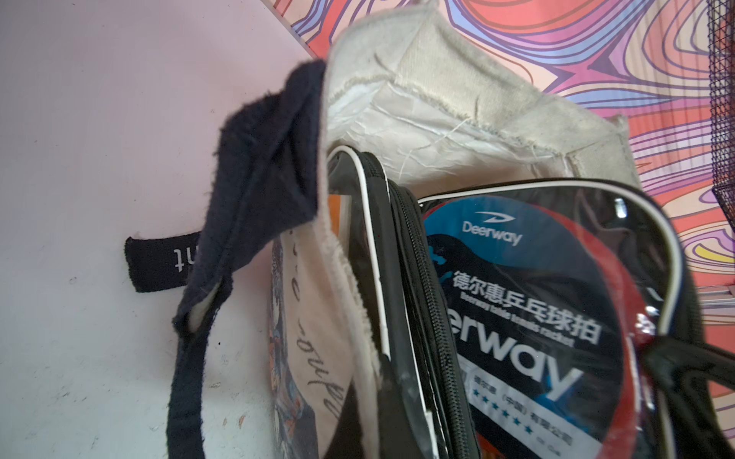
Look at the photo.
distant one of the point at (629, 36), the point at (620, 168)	The point at (629, 36)
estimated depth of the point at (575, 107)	126 mm
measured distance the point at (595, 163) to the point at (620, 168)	12 mm
